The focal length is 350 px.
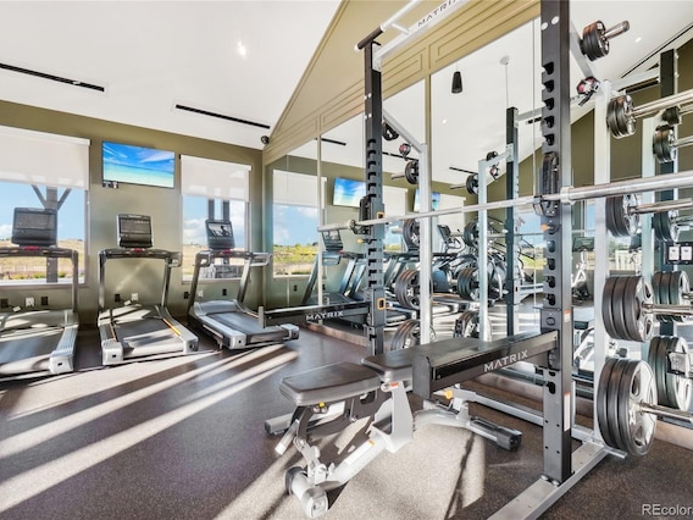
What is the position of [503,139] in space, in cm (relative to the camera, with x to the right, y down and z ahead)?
(141, -109, 327)

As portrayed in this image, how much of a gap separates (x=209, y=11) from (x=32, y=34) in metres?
2.12

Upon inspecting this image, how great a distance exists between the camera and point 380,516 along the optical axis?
1532mm

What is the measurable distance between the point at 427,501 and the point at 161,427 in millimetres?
1715

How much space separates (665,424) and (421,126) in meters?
3.01

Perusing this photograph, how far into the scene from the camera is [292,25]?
4.83 metres

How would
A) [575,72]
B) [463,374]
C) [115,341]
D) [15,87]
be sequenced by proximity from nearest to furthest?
1. [463,374]
2. [575,72]
3. [115,341]
4. [15,87]

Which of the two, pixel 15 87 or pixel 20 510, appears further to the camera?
pixel 15 87

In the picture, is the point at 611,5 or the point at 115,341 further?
the point at 115,341

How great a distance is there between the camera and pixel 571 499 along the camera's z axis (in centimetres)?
166

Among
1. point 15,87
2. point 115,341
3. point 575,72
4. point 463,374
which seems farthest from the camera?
point 15,87

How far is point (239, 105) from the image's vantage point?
5886mm

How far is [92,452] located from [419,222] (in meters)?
2.66

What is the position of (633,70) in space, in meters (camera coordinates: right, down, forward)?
(2.05, -1.36, 2.64)

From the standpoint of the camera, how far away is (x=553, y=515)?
1.55m

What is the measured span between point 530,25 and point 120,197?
5.82m

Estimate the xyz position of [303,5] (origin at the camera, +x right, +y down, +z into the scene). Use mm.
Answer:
(-577, -3334, 4626)

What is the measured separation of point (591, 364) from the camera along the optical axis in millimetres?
3021

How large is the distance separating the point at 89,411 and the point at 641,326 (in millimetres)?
3451

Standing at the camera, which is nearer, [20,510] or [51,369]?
[20,510]

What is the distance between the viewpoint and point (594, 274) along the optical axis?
2004 mm

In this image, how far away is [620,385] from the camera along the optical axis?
5.74 ft

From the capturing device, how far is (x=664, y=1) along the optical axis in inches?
102
